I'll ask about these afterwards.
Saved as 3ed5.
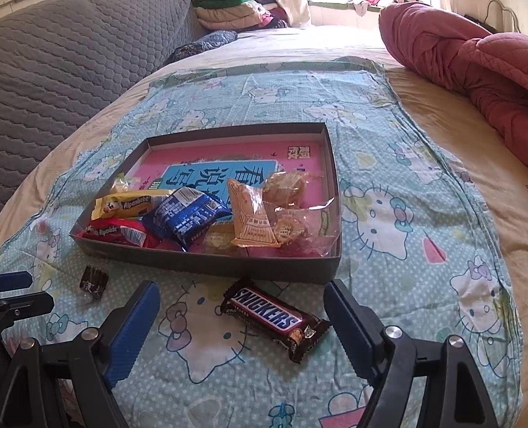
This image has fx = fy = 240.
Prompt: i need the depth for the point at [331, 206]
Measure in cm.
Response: about 20.6 centimeters

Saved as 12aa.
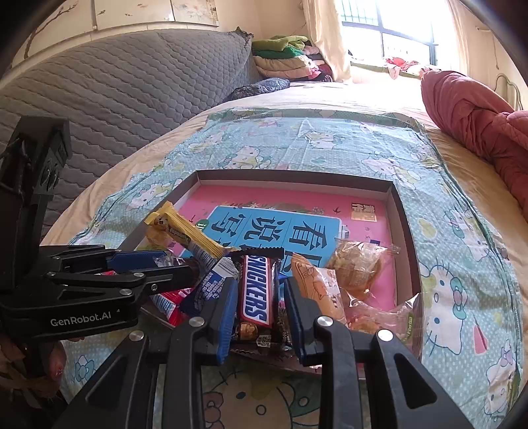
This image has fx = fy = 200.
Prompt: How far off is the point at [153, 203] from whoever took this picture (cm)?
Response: about 31.3 centimeters

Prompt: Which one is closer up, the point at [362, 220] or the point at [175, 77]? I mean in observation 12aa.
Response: the point at [362, 220]

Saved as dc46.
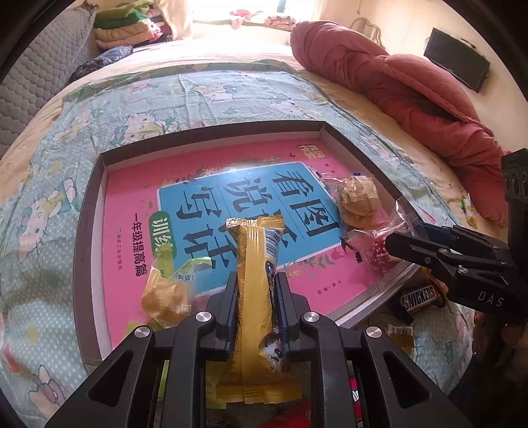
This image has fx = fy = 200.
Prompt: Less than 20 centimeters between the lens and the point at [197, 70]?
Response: no

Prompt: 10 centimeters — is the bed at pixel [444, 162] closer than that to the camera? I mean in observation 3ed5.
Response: no

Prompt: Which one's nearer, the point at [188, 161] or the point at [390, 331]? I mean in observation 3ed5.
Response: the point at [390, 331]

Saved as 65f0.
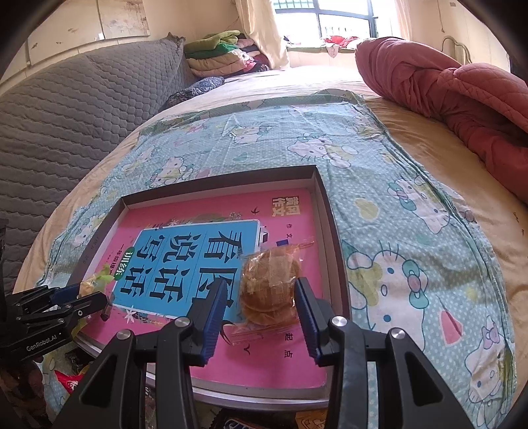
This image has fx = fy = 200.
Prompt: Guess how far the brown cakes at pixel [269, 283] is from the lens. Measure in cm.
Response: about 13.1 centimeters

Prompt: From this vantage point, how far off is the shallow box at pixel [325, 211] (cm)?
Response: about 18.1 centimeters

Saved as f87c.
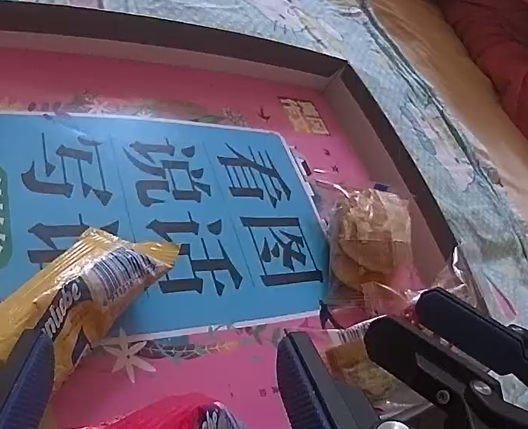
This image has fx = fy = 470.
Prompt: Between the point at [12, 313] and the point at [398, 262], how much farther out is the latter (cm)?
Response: about 11.5 centimeters

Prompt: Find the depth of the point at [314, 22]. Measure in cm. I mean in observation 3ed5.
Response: about 201.3 centimeters

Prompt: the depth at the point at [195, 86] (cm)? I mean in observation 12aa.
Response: about 80.6 centimeters

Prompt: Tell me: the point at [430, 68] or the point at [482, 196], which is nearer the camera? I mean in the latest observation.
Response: the point at [482, 196]

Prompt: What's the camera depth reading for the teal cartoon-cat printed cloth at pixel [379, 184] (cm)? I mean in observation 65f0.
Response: about 23.1 centimeters

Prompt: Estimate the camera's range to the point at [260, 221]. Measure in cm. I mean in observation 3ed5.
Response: about 19.3 centimeters

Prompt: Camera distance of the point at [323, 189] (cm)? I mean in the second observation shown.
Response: about 26.4 centimeters

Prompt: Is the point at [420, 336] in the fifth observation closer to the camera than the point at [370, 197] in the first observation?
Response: yes

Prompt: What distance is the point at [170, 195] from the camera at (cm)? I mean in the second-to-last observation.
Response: about 26.7 centimeters

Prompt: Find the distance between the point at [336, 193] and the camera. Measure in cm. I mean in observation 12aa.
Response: about 25.9 centimeters

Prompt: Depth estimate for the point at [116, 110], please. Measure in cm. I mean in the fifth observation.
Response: about 22.7 centimeters

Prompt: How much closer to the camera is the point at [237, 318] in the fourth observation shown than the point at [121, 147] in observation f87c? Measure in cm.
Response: 6.7 centimeters

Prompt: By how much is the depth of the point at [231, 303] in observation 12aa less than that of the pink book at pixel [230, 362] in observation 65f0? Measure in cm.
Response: 2.5 centimeters

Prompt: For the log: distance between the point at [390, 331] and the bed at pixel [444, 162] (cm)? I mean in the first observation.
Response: about 33.6 centimeters

